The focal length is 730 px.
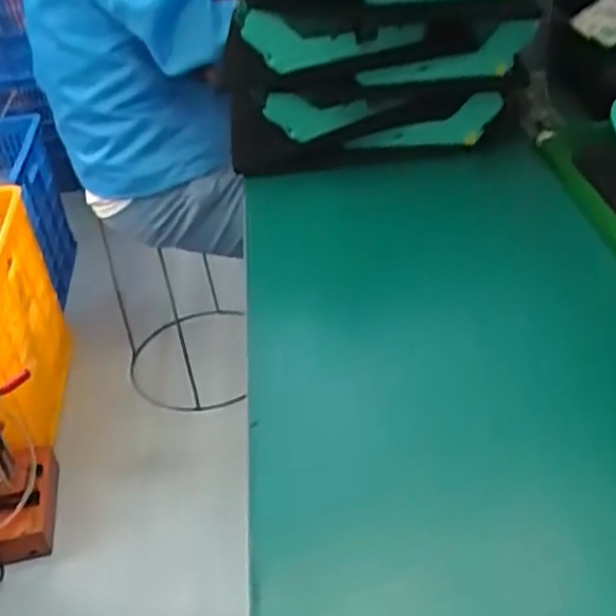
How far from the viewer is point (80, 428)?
5.119 feet

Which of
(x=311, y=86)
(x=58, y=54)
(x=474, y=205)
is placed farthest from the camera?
(x=58, y=54)

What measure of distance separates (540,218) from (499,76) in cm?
18.1

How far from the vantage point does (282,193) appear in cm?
80.5

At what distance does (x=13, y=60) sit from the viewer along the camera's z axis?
194.5cm

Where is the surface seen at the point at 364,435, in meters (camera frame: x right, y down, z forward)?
(0.076, 0.171, 0.976)

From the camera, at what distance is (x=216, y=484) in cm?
141.1

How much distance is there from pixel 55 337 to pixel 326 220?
919 millimetres

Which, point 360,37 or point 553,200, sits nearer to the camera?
point 360,37

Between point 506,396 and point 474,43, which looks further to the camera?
point 506,396

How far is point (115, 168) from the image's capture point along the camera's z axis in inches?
47.59

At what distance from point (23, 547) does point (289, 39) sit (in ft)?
3.283

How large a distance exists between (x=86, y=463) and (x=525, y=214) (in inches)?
41.93

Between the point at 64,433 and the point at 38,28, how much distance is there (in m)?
0.829

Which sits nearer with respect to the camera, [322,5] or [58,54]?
[322,5]

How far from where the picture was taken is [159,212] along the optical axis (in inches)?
50.59

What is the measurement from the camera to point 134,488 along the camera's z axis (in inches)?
56.95

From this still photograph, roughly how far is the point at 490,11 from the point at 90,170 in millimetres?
770

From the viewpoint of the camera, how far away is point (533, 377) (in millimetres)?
936

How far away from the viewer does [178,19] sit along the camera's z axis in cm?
112.2

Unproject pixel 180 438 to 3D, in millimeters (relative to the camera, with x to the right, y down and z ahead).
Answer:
(-267, 274, 1526)

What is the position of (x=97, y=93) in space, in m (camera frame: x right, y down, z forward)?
(-0.343, -0.350, 1.204)

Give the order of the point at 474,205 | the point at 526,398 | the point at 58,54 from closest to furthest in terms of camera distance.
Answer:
the point at 474,205 < the point at 526,398 < the point at 58,54
